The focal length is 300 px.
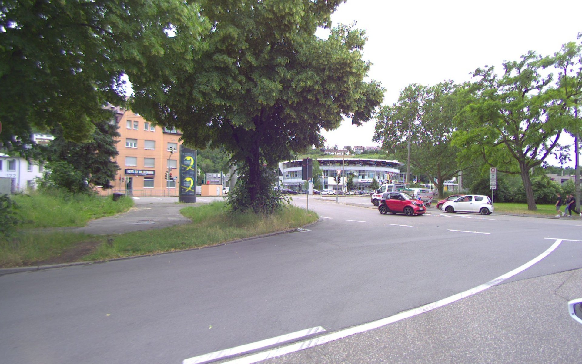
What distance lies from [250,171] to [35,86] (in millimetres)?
7888

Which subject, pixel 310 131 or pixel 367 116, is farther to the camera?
pixel 310 131

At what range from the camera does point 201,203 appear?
21176 mm

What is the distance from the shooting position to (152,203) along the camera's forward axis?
2189 cm

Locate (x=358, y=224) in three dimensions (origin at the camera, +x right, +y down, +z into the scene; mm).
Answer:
(2870, 1685, 13078)

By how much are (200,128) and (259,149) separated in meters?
3.43

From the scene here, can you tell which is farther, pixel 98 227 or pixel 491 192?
pixel 491 192

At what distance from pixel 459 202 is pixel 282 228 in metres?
17.6

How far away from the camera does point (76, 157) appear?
69.4ft

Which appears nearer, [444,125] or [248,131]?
[248,131]

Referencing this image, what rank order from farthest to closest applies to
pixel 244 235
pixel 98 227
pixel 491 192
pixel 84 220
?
pixel 491 192, pixel 84 220, pixel 98 227, pixel 244 235

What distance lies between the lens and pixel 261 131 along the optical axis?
13.9 m

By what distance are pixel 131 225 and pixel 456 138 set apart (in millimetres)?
28748

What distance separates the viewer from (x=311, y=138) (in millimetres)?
15792

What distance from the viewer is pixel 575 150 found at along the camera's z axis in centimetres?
2475

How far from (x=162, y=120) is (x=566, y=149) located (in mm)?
34551

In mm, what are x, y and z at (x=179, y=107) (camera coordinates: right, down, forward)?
(-4652, -3008, 12239)

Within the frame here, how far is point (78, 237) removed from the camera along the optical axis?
913 cm

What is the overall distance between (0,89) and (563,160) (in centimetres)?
3905

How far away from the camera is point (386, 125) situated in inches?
1988

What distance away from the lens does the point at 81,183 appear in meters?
21.5

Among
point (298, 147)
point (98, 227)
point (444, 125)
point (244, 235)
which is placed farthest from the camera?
point (444, 125)

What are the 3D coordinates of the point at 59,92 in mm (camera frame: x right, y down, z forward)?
(-8240, -3123, 10537)
